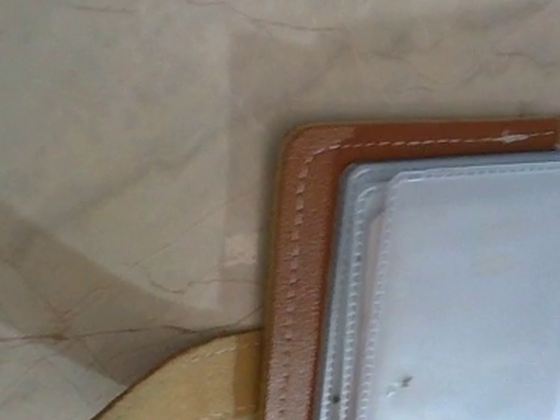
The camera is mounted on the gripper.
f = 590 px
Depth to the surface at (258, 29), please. Its depth is about 94 mm.
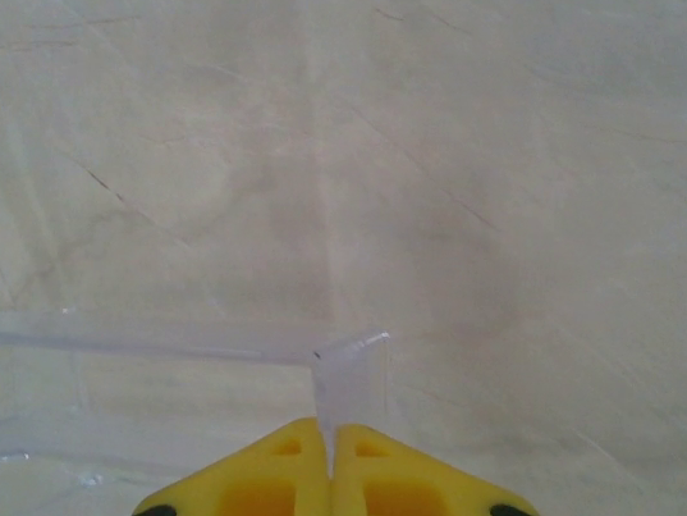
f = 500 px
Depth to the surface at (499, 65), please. Its depth is about 158 mm.
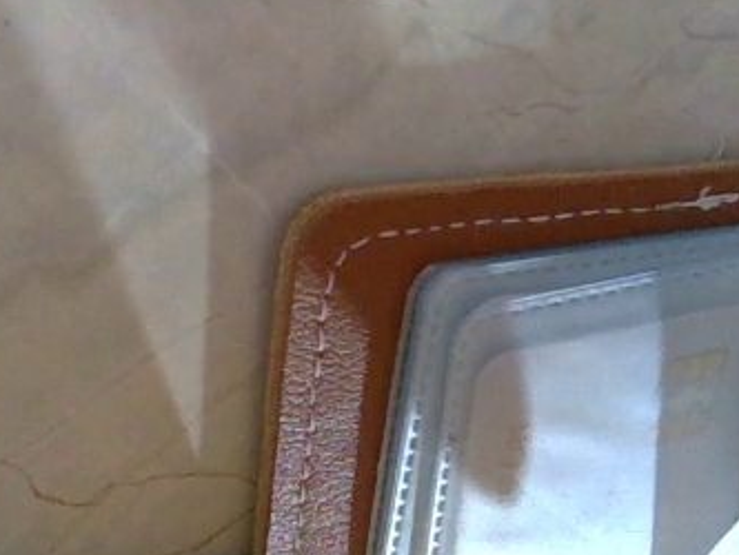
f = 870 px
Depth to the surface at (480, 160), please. Its depth is about 83 mm.
